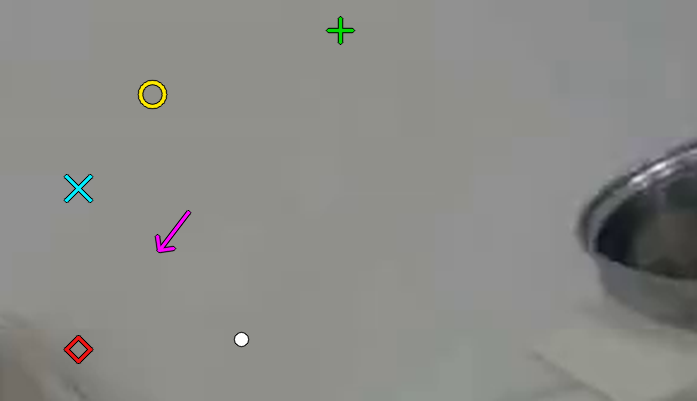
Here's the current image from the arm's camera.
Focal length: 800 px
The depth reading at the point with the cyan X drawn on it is sixty-eight centimetres.
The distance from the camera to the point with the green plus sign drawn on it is sixty-six centimetres.
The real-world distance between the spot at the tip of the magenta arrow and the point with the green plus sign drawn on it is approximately twenty-four centimetres.
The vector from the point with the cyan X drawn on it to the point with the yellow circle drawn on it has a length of eleven centimetres.
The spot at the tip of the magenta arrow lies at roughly sixty-nine centimetres from the camera.
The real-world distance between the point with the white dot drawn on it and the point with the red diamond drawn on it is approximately fifteen centimetres.
